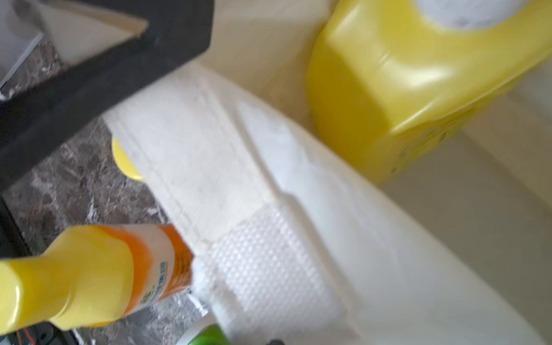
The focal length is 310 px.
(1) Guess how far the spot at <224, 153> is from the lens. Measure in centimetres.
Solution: It's roughly 9.1 centimetres from the lens.
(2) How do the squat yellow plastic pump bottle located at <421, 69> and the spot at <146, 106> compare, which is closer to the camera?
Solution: The spot at <146, 106> is in front.
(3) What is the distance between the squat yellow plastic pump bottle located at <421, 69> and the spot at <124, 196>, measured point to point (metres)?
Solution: Looks like 0.361 metres.
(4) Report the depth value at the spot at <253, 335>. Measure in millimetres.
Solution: Its depth is about 94 millimetres.
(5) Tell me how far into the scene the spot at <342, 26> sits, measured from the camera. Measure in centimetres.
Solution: Looks like 13.3 centimetres.
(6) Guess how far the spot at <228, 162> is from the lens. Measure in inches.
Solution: Roughly 3.6 inches.
